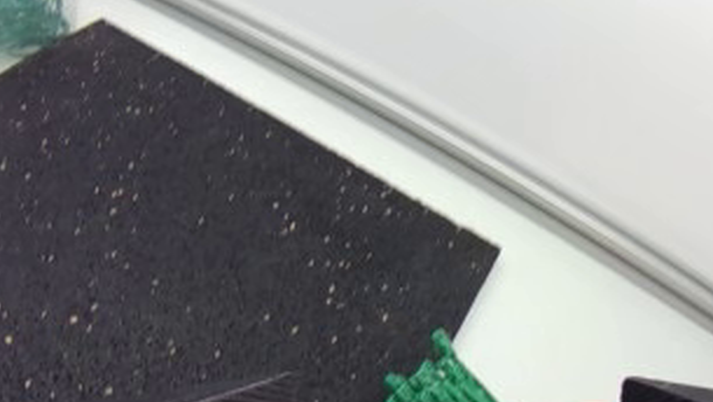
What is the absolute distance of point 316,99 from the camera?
2.084ft

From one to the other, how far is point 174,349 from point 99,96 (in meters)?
0.317

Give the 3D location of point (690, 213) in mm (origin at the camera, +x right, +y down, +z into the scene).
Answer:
(368, 8, 508)

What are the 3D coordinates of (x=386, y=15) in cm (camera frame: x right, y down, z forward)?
(2.8, -21.3, 58.4)

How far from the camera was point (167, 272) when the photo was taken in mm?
412

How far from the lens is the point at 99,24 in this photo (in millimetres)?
633

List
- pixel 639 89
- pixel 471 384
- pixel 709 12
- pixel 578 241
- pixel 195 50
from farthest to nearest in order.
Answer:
pixel 195 50
pixel 578 241
pixel 639 89
pixel 709 12
pixel 471 384

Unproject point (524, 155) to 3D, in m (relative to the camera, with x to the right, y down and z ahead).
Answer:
(0.190, -0.054, 0.583)

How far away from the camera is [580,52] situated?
0.489 m

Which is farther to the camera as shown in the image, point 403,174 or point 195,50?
point 195,50

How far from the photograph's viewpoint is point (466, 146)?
57.9cm

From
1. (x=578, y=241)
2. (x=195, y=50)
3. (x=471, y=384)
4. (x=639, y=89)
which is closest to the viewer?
(x=471, y=384)

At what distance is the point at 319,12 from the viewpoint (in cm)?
63.0

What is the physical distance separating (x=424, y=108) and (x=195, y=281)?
1.086ft

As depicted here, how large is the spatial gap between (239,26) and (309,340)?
1.414ft

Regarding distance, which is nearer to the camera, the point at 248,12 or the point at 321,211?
the point at 321,211

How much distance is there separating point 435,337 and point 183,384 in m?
0.183

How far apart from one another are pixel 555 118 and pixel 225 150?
0.347 m

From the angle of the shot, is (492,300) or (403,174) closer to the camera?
(492,300)

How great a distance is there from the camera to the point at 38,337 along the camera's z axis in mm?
344

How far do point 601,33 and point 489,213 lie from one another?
22.7cm

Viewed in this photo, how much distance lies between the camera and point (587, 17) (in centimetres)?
46.5

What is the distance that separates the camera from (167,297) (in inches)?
15.59
